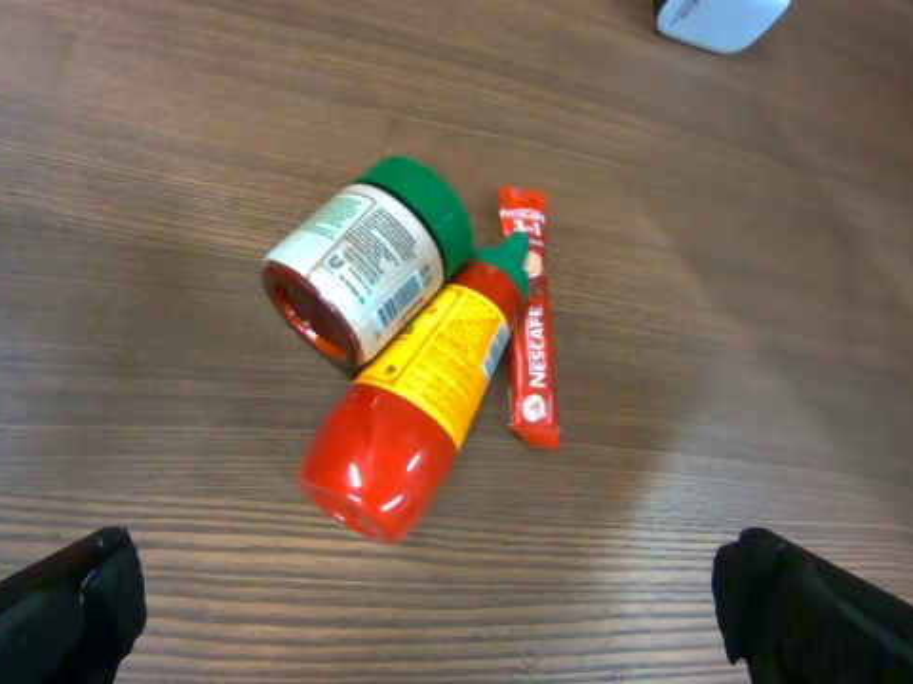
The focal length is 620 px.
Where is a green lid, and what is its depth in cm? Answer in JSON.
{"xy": [396, 173], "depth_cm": 28.2}
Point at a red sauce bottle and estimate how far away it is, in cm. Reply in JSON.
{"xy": [392, 434], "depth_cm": 25.7}
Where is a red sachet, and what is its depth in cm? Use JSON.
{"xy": [524, 202], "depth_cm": 36.8}
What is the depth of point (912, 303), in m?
0.496
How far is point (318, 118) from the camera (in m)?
0.341
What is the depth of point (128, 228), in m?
0.293
